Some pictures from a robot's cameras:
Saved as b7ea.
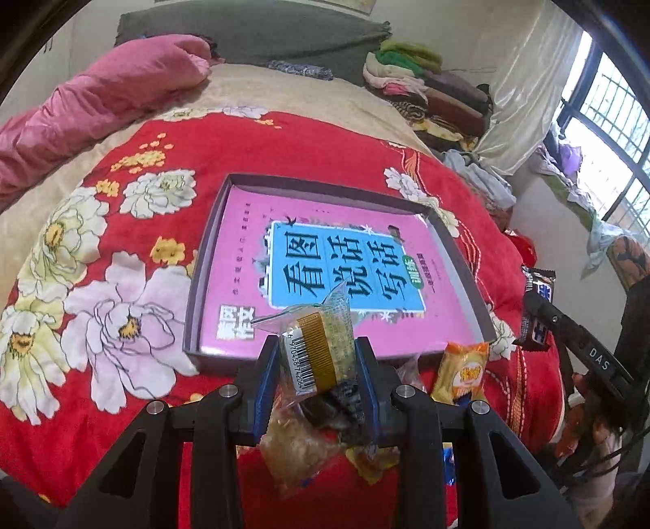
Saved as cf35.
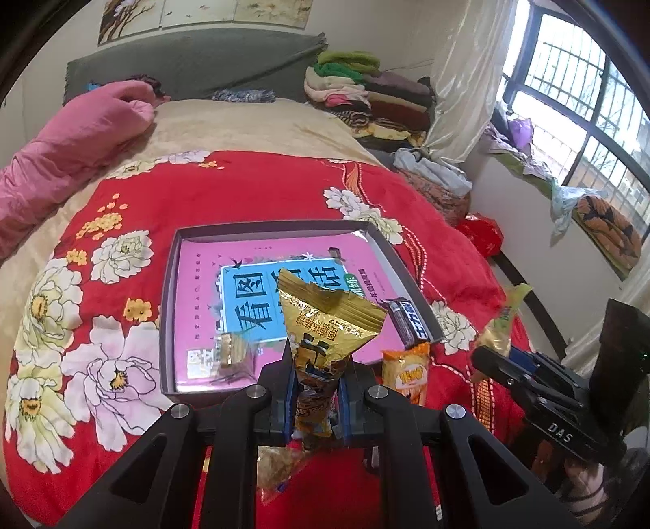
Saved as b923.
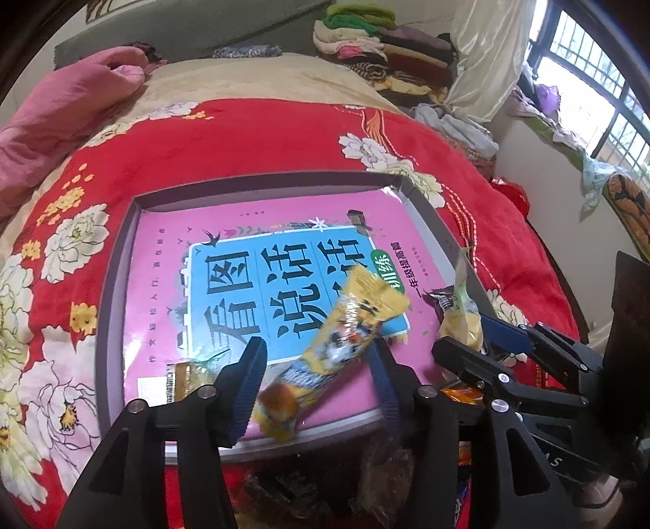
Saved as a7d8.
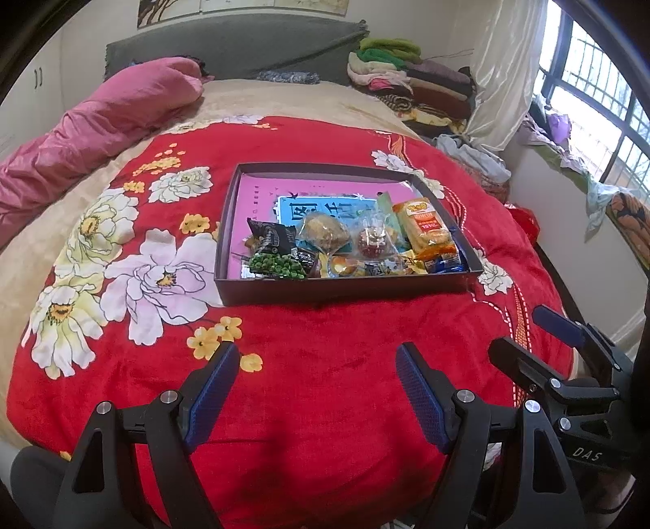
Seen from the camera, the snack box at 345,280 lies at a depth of 22 centimetres.
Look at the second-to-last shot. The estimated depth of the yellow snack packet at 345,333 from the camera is 14 centimetres.
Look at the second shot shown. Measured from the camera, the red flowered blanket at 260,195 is 45 centimetres away.
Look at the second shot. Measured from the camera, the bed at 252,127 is 83 centimetres away.
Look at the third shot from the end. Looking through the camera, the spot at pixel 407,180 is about 143 centimetres away.
